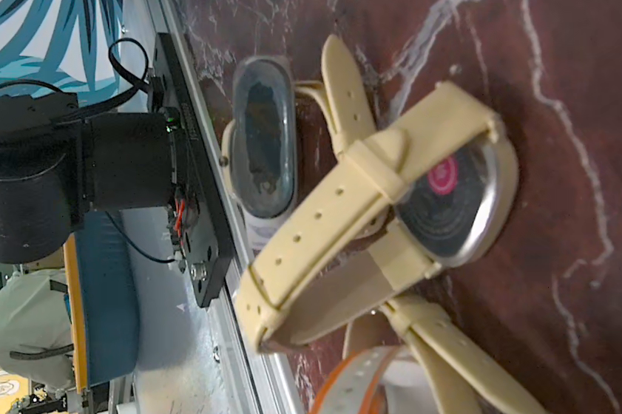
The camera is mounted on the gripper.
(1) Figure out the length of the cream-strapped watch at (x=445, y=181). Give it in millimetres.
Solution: 72 mm
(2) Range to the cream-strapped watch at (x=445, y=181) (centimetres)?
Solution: 11.8 cm
